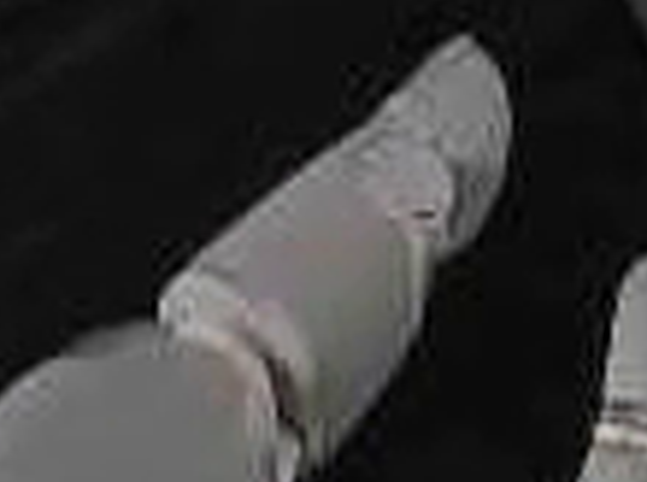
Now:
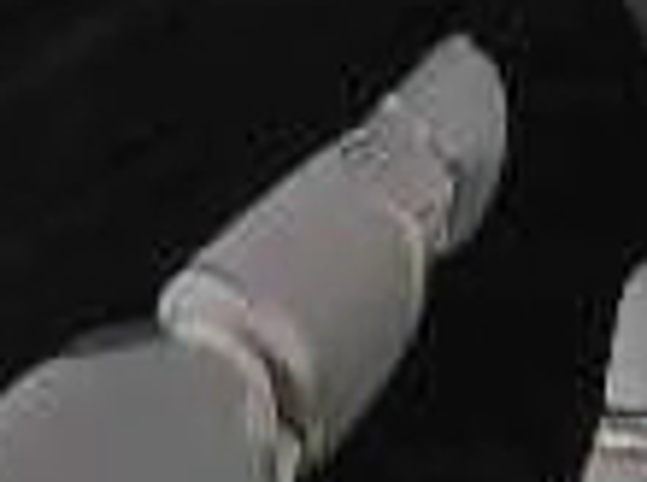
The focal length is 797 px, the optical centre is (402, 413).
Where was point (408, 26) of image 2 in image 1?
[413, 27]
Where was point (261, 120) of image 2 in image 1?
[266, 122]
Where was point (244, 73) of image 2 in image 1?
[249, 75]
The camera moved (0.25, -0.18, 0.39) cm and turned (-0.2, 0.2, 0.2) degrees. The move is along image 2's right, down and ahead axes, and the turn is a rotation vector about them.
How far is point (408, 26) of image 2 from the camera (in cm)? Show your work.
Same point in image 1: (413, 27)
Lens distortion: too large to triangulate
Estimated depth ≈ 109.6 cm
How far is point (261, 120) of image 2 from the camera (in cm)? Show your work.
Same point in image 1: (266, 122)
Lens distortion: too large to triangulate
Estimated depth ≈ 109.5 cm
